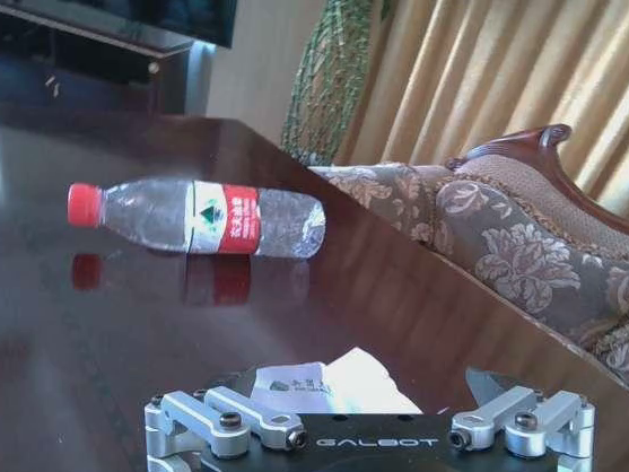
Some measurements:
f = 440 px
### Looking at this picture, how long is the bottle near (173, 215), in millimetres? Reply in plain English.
209 millimeters.

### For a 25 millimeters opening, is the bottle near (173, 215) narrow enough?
No.

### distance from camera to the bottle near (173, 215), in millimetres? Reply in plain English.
It's about 354 millimeters away.

